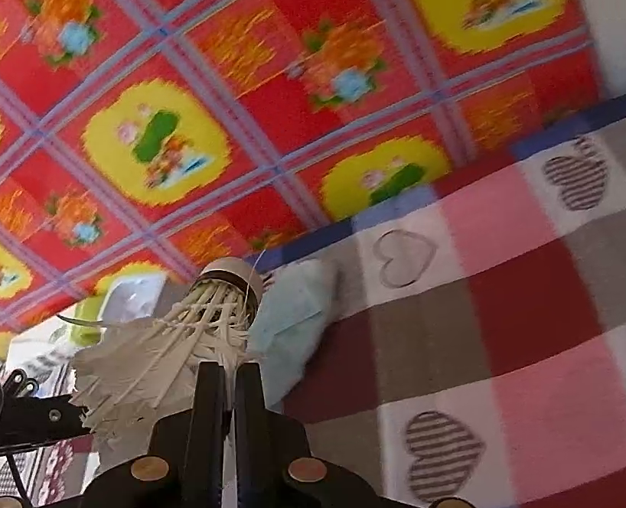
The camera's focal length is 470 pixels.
- distance camera pixel (x=141, y=65)
I need it in mm. Reply in plain English.
- From the lens, pixel (x=141, y=65) is about 317 millimeters away.
- Measure the straight-line distance from pixel (x=270, y=217) to pixel (x=578, y=73). I need it in mm. Reply in plain English.
- In the real scene, pixel (x=270, y=217) and pixel (x=578, y=73) are separated by 303 millimeters, point to point.
- Estimate the real-world distance between pixel (x=452, y=291) and pixel (x=141, y=65). I need it in mm. Reply in plain English.
- The direct distance between pixel (x=452, y=291) and pixel (x=141, y=65) works out to 279 millimeters.
- Guess how far pixel (x=270, y=217) is from the lens. I need it in mm. Reply in plain English.
- From the lens, pixel (x=270, y=217) is about 433 millimeters away.
- What's the spatial distance between pixel (x=341, y=135) and pixel (x=573, y=470), in mm? Reply in plain English.
- The distance from pixel (x=341, y=135) to pixel (x=573, y=470) is 290 millimeters.
- Tell me how far into the scene pixel (x=280, y=383) sits, measured from the camera. I need it in mm. Reply in plain English.
- Measured from the camera, pixel (x=280, y=383) is 330 millimeters away.
